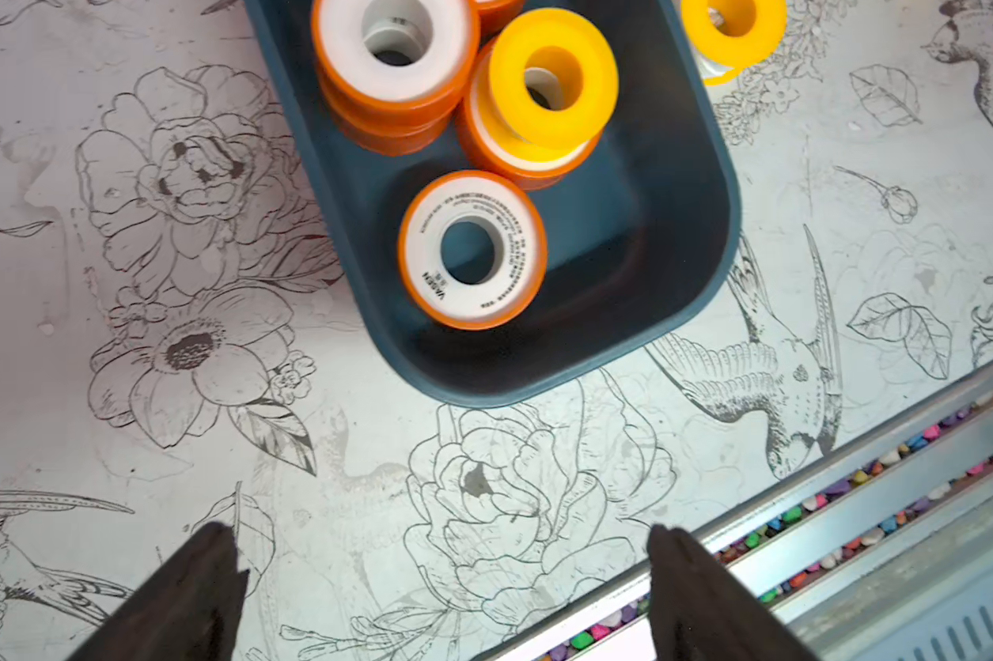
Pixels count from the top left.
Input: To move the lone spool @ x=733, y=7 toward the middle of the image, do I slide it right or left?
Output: Left.
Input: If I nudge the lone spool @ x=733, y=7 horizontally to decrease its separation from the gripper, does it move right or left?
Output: Left.
